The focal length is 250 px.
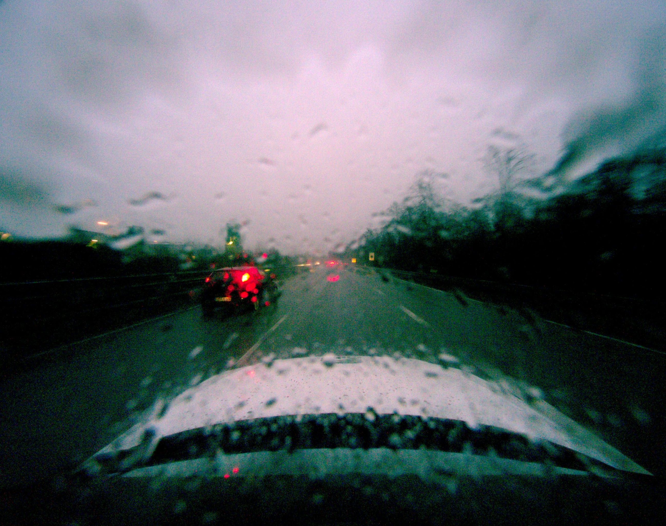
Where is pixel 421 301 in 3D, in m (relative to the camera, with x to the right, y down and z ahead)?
(3.21, 1.52, 9.54)

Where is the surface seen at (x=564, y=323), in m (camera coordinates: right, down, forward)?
(5.74, 1.54, 6.30)

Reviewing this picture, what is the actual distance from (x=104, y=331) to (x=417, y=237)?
3034cm

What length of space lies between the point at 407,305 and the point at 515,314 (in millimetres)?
3172

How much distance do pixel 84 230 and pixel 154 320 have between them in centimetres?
2639

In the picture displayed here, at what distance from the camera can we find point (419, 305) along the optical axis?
28.3 ft

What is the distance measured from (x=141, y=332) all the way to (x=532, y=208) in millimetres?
25340

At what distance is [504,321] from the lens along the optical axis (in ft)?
20.9

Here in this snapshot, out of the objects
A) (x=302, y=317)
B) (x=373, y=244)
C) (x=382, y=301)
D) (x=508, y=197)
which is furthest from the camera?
(x=373, y=244)

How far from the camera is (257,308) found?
27.6ft

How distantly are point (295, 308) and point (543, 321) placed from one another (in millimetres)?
7080

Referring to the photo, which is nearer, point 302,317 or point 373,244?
point 302,317

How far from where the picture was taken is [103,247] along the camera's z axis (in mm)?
22427

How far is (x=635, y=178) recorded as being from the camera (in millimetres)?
29951

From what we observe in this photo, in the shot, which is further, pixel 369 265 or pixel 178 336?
pixel 369 265

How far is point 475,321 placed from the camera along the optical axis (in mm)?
6406

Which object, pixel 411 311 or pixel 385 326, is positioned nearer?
pixel 385 326

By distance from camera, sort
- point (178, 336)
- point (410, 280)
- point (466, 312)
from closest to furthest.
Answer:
point (178, 336) < point (466, 312) < point (410, 280)

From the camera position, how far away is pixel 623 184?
30.9m

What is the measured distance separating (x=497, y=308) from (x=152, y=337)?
9993 millimetres

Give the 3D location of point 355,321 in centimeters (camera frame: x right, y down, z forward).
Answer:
(46, 156, 657)

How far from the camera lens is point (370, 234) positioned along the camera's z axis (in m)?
61.4

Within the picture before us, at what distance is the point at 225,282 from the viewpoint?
638cm
